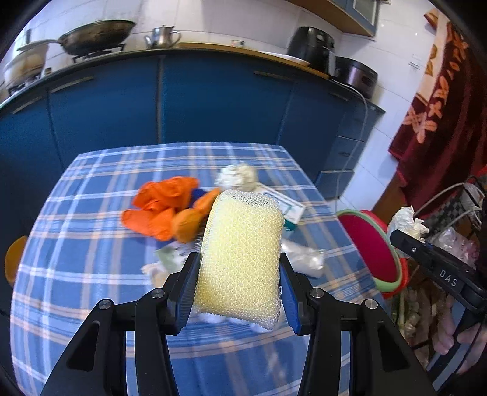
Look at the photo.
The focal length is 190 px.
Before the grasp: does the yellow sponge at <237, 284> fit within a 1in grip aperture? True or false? False
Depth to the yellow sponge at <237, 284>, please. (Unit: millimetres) About 97mm.
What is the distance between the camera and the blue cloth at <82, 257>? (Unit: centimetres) Its depth is about 17cm.
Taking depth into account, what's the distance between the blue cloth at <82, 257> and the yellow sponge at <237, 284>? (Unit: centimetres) Roughly 22cm.
